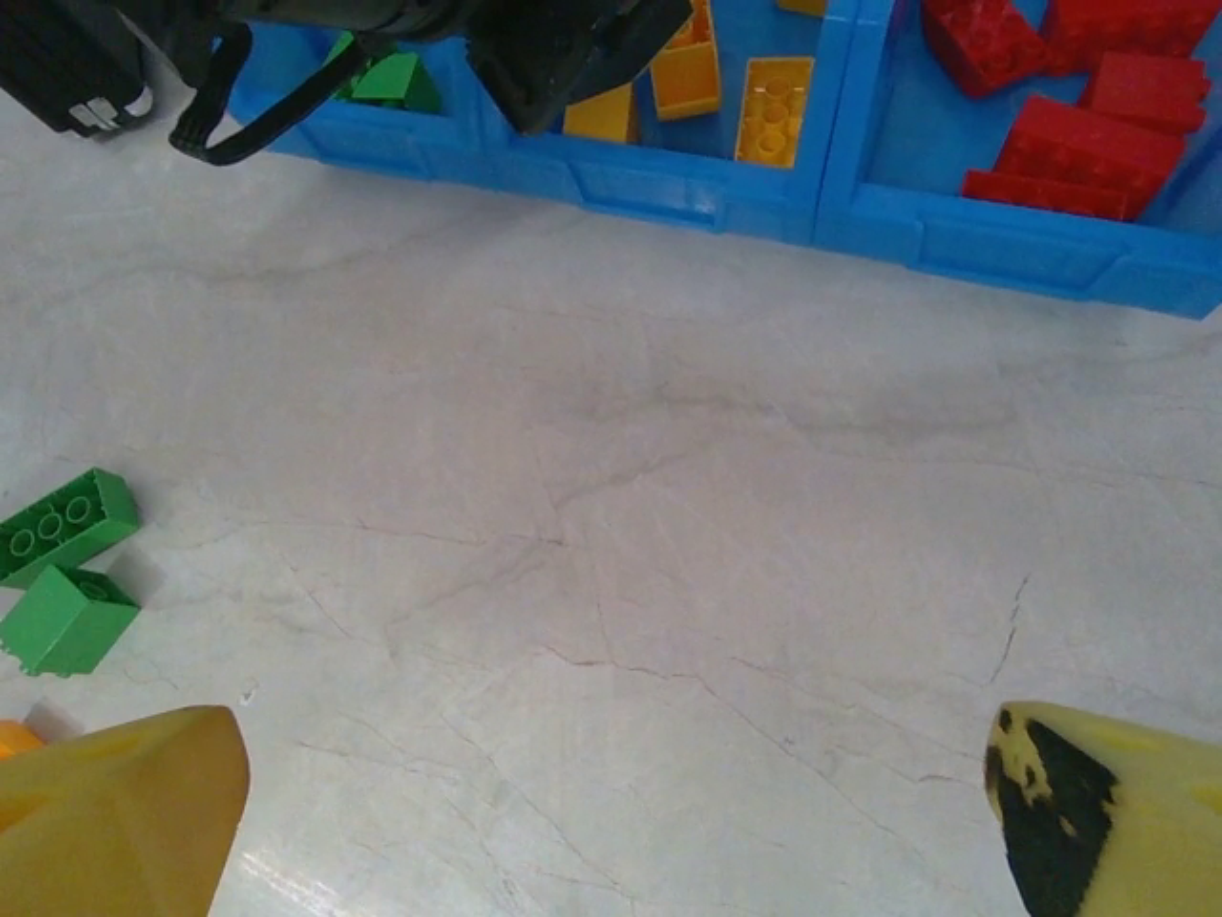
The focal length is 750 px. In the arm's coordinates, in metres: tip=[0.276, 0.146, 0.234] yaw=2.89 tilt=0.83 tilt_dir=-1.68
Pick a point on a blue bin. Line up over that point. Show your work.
Blue bin: at (909, 134)
Spot straight below the gripper: (699, 741)
Offset right in the image ~ 0.118 m
Offset up in the image ~ 0.274 m
Image right, in the arm's axes = (cos(yaw), sin(yaw)) = (cos(2.89), sin(2.89)) = (-0.969, 0.249)
Image up, in the arm's axes = (-sin(yaw), cos(yaw)) = (-0.249, -0.969)
Move = offset right * image right + offset up * image up = 0.118 * (-0.969, 0.249) + 0.274 * (-0.249, -0.969) = (-0.183, -0.236) m
Goal = tip + move = (0.276, 0.146) + (-0.183, -0.236) = (0.093, -0.090) m
Distance to move = sqrt((-0.183)**2 + (-0.236)**2) = 0.299 m
Lined up before the move (within 0.02 m)? 0.299 >= 0.02, so no
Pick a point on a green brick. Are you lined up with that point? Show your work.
Green brick: at (86, 516)
Spot straight below the gripper: (699, 741)
Offset right in the image ~ -0.290 m
Offset up in the image ~ 0.104 m
Image right, in the arm's axes = (cos(yaw), sin(yaw)) = (cos(2.89), sin(2.89)) = (-0.969, 0.249)
Image up, in the arm's axes = (-sin(yaw), cos(yaw)) = (-0.249, -0.969)
Move = offset right * image right + offset up * image up = -0.290 * (-0.969, 0.249) + 0.104 * (-0.249, -0.969) = (0.255, -0.173) m
Goal = tip + move = (0.276, 0.146) + (0.255, -0.173) = (0.531, -0.027) m
Distance to move = sqrt(0.255**2 + (-0.173)**2) = 0.308 m
Lined up (within 0.02 m)? 0.308 >= 0.02, so no
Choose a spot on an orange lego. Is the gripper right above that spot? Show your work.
Orange lego: at (778, 81)
Spot straight below the gripper: (699, 741)
Offset right in the image ~ 0.056 m
Offset up in the image ~ 0.298 m
Image right, in the arm's axes = (cos(yaw), sin(yaw)) = (cos(2.89), sin(2.89)) = (-0.969, 0.249)
Image up, in the arm's axes = (-sin(yaw), cos(yaw)) = (-0.249, -0.969)
Move = offset right * image right + offset up * image up = 0.056 * (-0.969, 0.249) + 0.298 * (-0.249, -0.969) = (-0.128, -0.275) m
Goal = tip + move = (0.276, 0.146) + (-0.128, -0.275) = (0.148, -0.129) m
Distance to move = sqrt((-0.128)**2 + (-0.275)**2) = 0.303 m
Lined up (within 0.02 m)? 0.303 >= 0.02, so no
